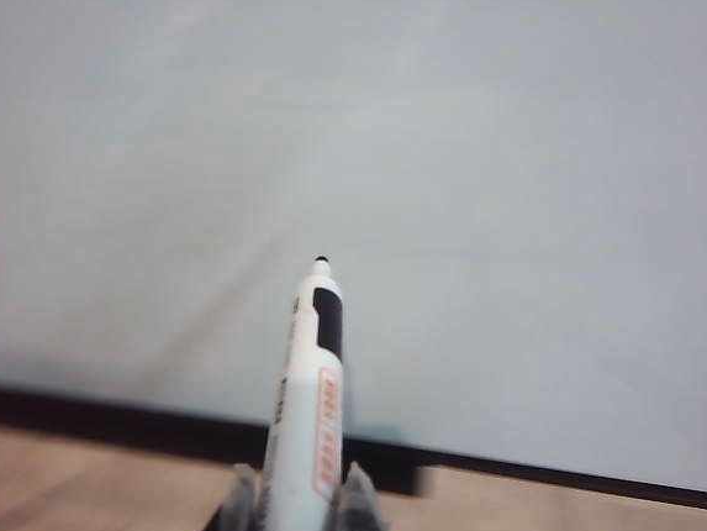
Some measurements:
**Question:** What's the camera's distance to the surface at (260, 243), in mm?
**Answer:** around 431 millimetres

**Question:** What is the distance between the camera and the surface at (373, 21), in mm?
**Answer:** around 398 millimetres

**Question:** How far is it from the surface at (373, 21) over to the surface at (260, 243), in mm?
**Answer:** around 180 millimetres

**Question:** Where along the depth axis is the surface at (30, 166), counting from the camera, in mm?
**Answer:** around 482 millimetres

